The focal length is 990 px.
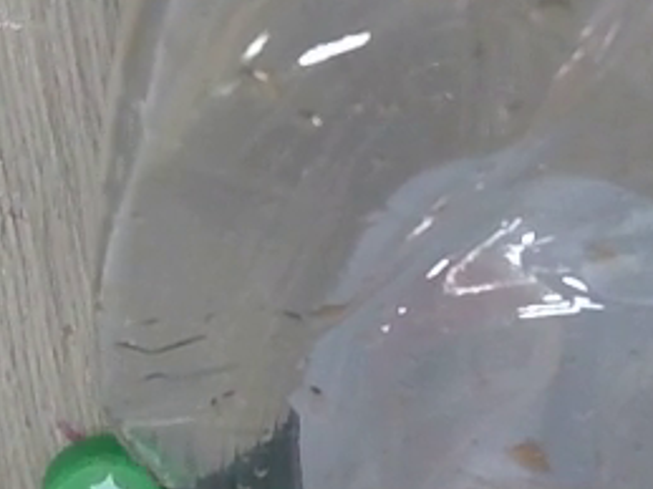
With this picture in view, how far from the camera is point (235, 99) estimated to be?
0.26m

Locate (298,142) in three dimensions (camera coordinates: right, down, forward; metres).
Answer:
(-0.006, -0.027, 0.265)

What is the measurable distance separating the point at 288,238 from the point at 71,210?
0.05 metres

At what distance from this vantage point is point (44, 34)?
0.24 m

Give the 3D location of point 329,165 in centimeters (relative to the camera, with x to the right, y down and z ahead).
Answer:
(0.2, -2.1, 26.7)

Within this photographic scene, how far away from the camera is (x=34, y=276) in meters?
0.25

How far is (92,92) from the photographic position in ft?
0.80

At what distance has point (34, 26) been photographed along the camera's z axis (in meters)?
0.24

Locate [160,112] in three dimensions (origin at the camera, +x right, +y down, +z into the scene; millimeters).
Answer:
(-40, -33, 261)

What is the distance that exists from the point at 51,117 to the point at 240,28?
0.05 metres

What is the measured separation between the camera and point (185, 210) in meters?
0.27

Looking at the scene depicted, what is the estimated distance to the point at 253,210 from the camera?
0.27 meters

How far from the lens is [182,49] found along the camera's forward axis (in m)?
0.26

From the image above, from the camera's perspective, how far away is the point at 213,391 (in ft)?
0.89
